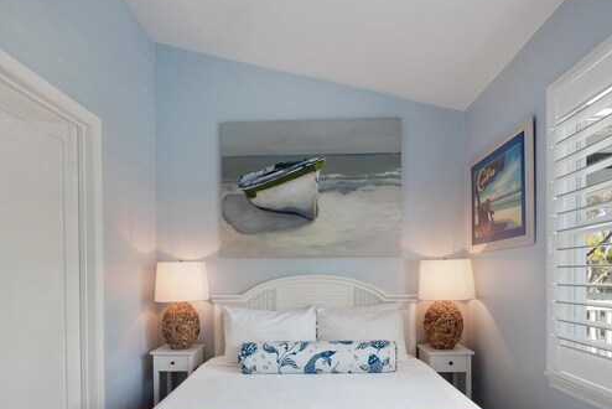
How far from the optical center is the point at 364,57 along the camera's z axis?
2.66 m

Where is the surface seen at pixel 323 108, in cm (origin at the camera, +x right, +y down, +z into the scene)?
(13, -72, 306)

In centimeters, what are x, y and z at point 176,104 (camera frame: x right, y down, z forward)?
(-100, -76, 309)

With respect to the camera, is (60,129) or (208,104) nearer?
(60,129)

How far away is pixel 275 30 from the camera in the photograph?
2597mm

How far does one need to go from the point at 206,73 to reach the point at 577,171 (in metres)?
2.52

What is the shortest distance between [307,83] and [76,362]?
2.39 meters

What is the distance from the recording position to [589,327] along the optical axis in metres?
1.69

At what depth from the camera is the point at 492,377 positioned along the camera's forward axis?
2.50m

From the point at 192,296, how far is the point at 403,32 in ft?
6.91

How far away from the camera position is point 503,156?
7.74ft

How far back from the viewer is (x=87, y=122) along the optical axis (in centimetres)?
210

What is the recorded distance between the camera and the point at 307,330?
255cm

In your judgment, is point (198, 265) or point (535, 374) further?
point (198, 265)

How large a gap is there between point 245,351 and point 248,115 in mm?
1731

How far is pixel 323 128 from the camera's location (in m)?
3.02

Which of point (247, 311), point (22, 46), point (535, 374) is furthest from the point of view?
point (247, 311)

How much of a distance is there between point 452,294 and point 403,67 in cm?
153

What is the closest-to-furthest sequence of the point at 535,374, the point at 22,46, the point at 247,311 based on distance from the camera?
the point at 22,46, the point at 535,374, the point at 247,311

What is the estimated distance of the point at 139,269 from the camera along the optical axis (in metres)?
2.68

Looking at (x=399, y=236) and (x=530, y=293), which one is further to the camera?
(x=399, y=236)

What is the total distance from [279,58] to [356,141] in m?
0.81

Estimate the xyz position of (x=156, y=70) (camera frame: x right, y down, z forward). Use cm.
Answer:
(-115, -103, 310)
